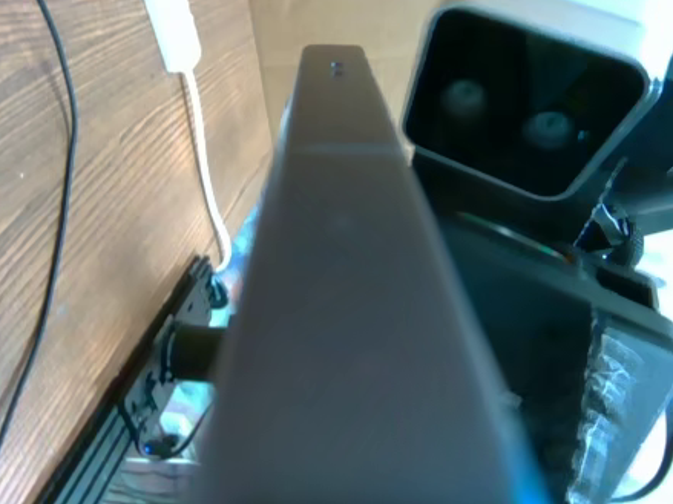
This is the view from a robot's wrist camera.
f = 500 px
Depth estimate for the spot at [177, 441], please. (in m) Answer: About 0.542 m.
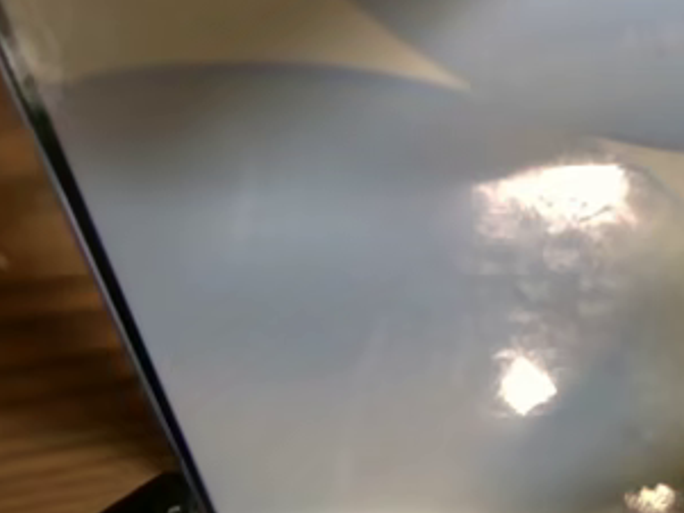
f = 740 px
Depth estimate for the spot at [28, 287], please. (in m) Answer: About 0.079 m.
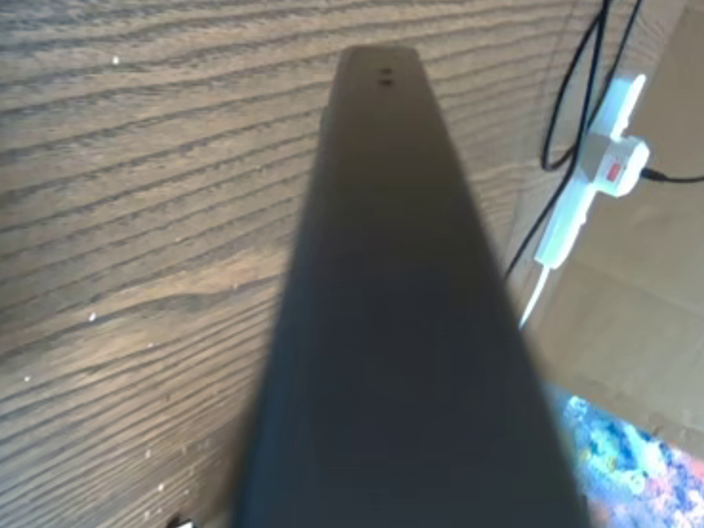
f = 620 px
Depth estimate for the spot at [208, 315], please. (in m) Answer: About 0.184 m.
